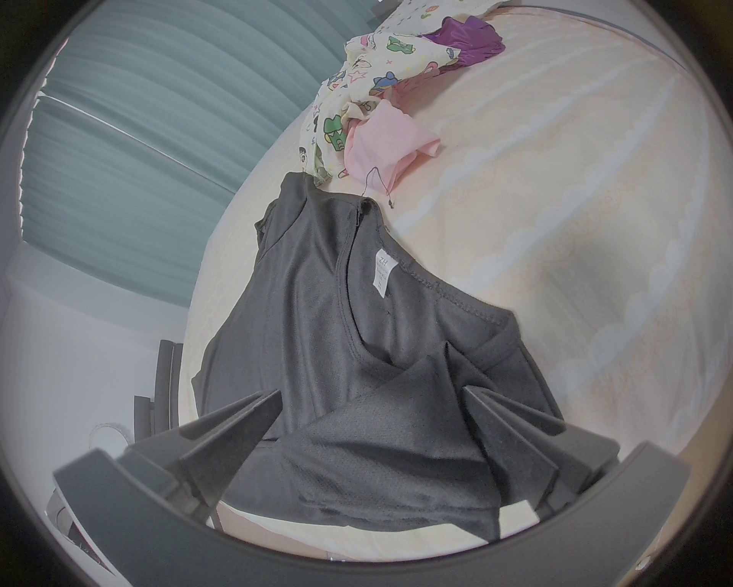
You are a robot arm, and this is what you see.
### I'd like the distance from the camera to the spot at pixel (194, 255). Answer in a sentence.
By my estimate, the spot at pixel (194, 255) is 148.8 cm from the camera.

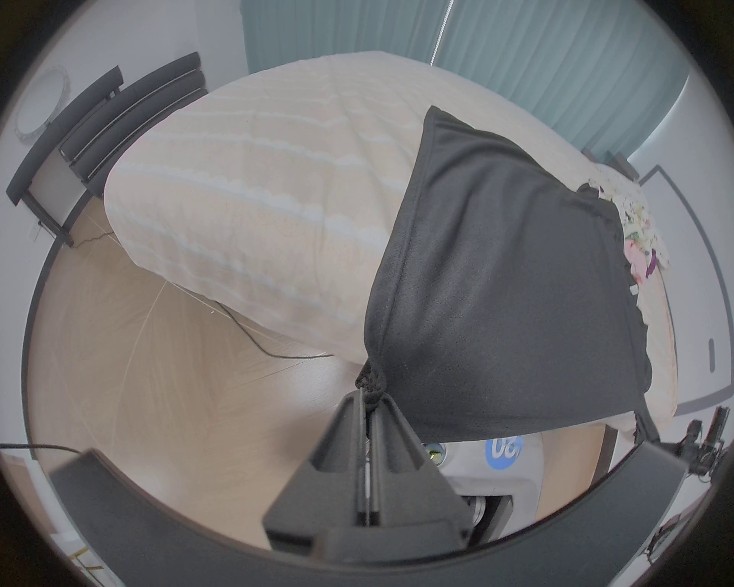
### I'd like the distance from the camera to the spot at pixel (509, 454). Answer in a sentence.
By my estimate, the spot at pixel (509, 454) is 24.2 cm from the camera.

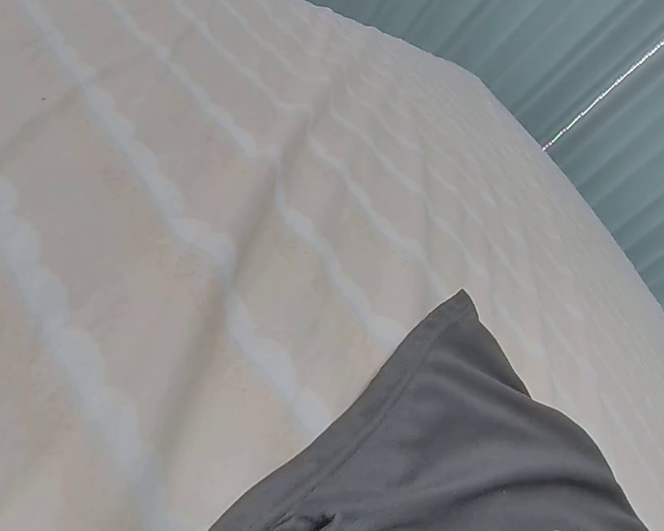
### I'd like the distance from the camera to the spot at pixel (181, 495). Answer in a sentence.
By my estimate, the spot at pixel (181, 495) is 12.0 cm from the camera.

